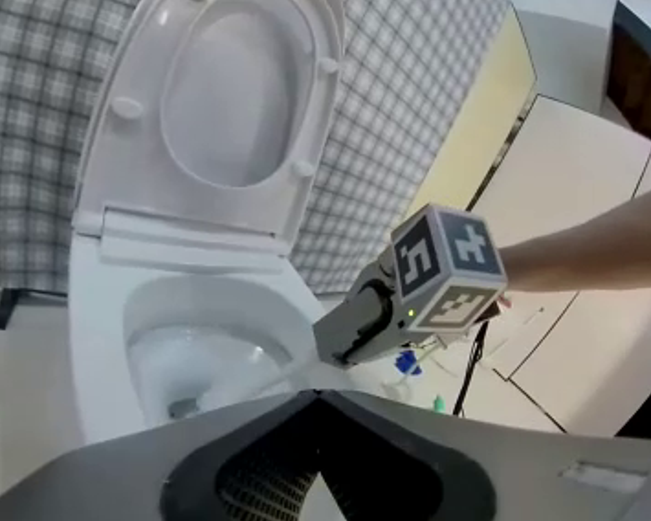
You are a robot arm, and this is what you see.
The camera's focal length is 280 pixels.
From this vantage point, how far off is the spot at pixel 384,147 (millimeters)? The camera is 974 millimeters from the spot at pixel 384,147.
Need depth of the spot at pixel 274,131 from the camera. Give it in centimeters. The camera is 46.5 centimeters from the spot at pixel 274,131.
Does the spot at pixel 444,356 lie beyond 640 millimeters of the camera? Yes.
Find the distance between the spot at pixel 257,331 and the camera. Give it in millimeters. 475 millimeters.
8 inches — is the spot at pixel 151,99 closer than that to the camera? No.
